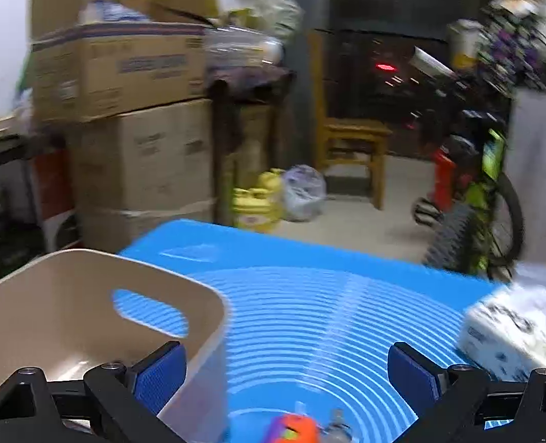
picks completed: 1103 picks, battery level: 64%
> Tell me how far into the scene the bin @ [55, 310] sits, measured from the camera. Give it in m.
0.310 meters.
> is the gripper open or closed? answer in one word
open
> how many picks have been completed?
1103 picks have been completed.
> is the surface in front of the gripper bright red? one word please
no
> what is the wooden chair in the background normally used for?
it's normally used for sitting on.
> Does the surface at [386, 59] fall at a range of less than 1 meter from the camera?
No.
